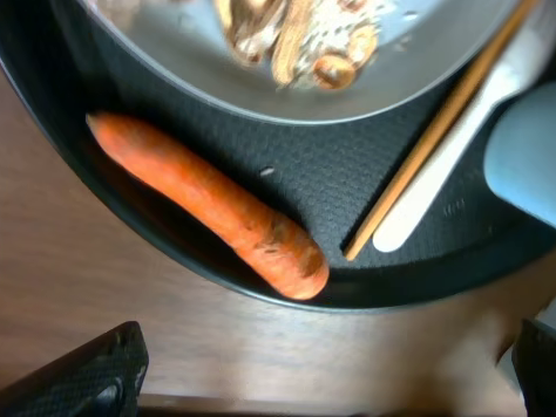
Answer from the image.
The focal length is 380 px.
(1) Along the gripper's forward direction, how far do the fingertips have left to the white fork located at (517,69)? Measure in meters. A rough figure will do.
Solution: 0.13
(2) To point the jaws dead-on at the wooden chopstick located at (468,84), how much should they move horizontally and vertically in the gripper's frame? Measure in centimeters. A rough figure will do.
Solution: 7 to the right, 4 up
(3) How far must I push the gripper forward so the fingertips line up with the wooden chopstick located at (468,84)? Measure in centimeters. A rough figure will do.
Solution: 13
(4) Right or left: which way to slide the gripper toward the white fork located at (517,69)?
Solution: right
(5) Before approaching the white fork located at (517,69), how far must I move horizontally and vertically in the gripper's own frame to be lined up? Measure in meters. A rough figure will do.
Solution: 0.09 to the right, 0.05 up
